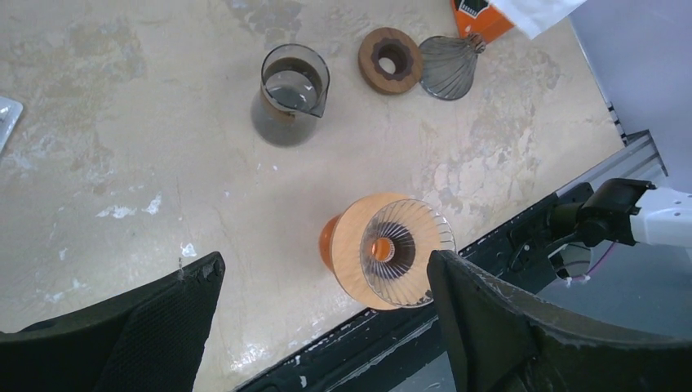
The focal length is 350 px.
Q: Which one is closer to the lens, pixel (451, 25) or the dripper seen at (405, 251), in this image? Tell me briefly.
A: The dripper seen at (405, 251), by the look of it.
Q: Judging from the image, how far is pixel (451, 25) from pixel (291, 150)? No need to be exact. Tell me briefly.
A: Best guess: 349 millimetres.
Q: Work out how far pixel (1, 138) is from the camera's viewpoint. No need to be exact. Tell me briefly.
A: Estimated at 391 millimetres.
